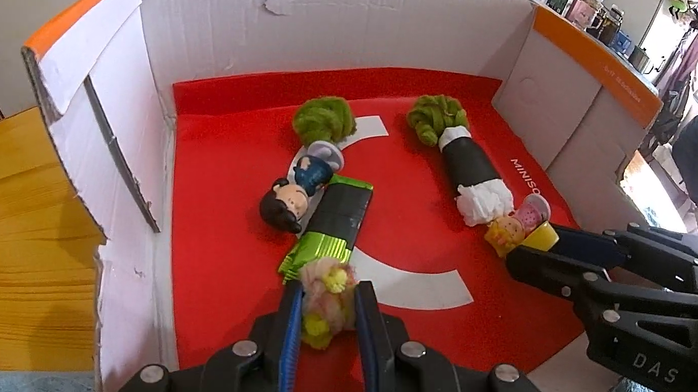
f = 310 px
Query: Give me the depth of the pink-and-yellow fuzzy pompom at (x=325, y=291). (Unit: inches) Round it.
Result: The pink-and-yellow fuzzy pompom at (x=325, y=291) sits 4 inches from the camera.
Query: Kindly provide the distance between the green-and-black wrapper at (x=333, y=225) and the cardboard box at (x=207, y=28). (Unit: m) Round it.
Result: Between the green-and-black wrapper at (x=333, y=225) and the cardboard box at (x=207, y=28), the distance is 0.13 meters.
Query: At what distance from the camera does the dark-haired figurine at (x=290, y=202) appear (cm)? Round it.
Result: The z-distance from the camera to the dark-haired figurine at (x=290, y=202) is 13 centimeters.
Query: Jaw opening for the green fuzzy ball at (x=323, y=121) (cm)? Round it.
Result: From the image, the width of the green fuzzy ball at (x=323, y=121) is estimated at 4 centimeters.
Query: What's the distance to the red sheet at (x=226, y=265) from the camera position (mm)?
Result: Relative to the camera, the red sheet at (x=226, y=265) sits at a depth of 132 millimeters.
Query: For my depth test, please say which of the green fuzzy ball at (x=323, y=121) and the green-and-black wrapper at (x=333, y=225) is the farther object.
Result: Given the green fuzzy ball at (x=323, y=121) and the green-and-black wrapper at (x=333, y=225), the farther one from the lens is the green fuzzy ball.
